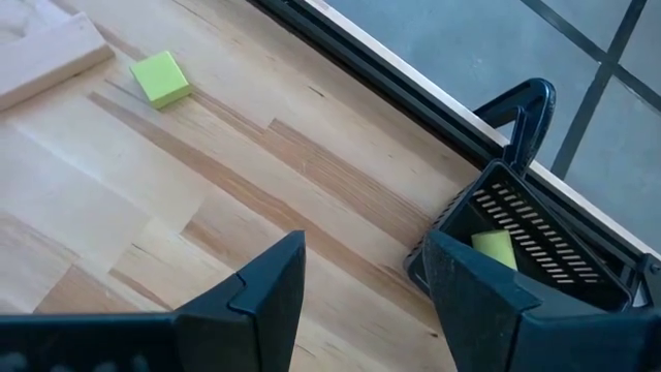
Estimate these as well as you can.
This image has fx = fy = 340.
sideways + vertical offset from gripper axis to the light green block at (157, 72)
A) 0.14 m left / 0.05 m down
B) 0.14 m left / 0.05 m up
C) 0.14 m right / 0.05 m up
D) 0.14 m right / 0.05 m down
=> B) 0.14 m left / 0.05 m up
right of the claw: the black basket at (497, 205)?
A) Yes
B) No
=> A) Yes
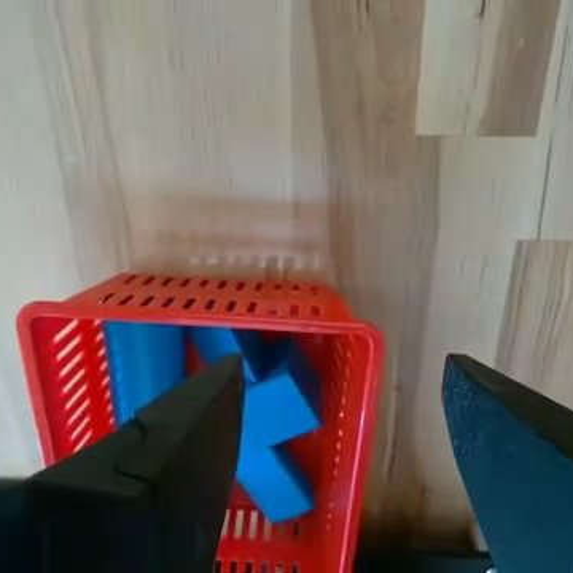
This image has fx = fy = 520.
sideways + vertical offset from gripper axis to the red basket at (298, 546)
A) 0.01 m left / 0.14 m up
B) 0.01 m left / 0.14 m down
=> B) 0.01 m left / 0.14 m down
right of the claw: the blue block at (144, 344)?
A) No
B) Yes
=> A) No
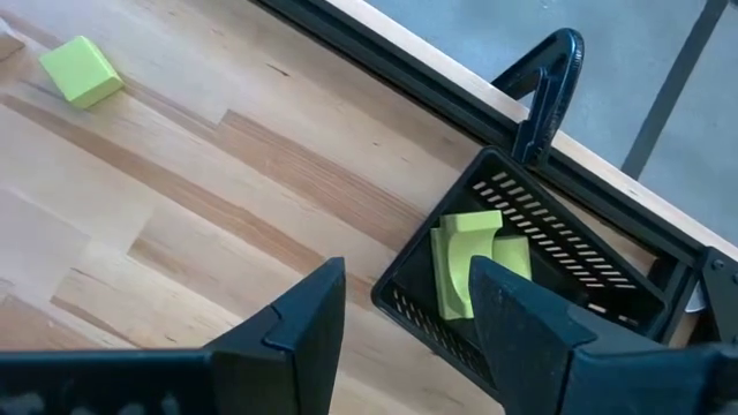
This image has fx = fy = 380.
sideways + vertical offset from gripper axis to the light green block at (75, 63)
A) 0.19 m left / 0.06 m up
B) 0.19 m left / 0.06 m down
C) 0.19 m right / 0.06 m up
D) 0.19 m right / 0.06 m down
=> A) 0.19 m left / 0.06 m up
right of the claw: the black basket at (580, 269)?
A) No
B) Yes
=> B) Yes
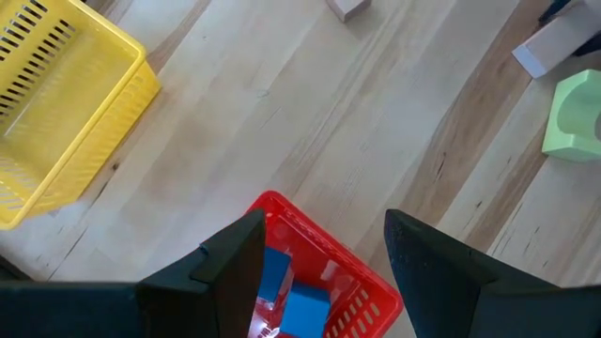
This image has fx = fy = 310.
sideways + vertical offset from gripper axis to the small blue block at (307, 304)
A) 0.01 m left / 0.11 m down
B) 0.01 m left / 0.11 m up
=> A) 0.01 m left / 0.11 m down
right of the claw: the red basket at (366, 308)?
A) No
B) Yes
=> B) Yes
